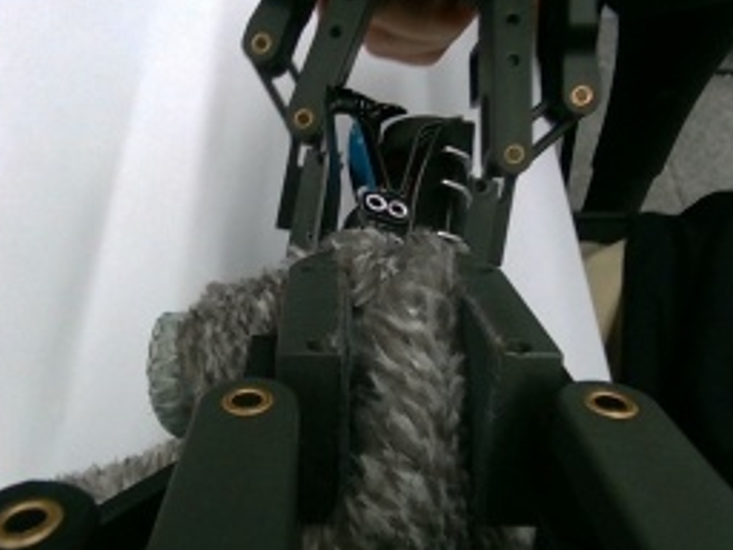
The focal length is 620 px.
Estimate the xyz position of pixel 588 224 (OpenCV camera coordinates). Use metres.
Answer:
(0.188, -0.043, 0.538)

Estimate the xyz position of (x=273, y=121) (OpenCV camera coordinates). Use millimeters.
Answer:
(-47, -78, 311)

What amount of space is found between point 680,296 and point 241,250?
0.26m

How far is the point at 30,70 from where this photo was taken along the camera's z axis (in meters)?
0.32

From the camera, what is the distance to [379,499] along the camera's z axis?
0.08 m

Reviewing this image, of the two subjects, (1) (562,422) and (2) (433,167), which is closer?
(1) (562,422)

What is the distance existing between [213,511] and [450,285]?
52 millimetres

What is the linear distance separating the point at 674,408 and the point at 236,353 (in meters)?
0.31

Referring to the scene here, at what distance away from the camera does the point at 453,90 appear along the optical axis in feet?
1.08

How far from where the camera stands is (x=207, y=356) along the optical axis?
0.315 feet

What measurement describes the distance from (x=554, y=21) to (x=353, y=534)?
138 mm

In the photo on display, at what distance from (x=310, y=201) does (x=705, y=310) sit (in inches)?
11.16

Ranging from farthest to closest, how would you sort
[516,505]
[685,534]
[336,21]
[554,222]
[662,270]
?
[662,270] → [554,222] → [336,21] → [516,505] → [685,534]

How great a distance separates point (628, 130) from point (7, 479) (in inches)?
18.56

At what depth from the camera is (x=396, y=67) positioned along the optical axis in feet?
1.09

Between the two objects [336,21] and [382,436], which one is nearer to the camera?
[382,436]

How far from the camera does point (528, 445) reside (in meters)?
0.08

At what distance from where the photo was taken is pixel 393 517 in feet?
0.26

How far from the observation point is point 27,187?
0.928ft

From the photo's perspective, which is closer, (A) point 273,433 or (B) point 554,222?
(A) point 273,433

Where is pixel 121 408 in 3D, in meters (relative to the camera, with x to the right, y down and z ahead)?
(-0.096, 0.052, 0.240)

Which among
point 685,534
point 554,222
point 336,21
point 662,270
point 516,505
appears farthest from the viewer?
point 662,270

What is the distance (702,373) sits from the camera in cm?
33.1
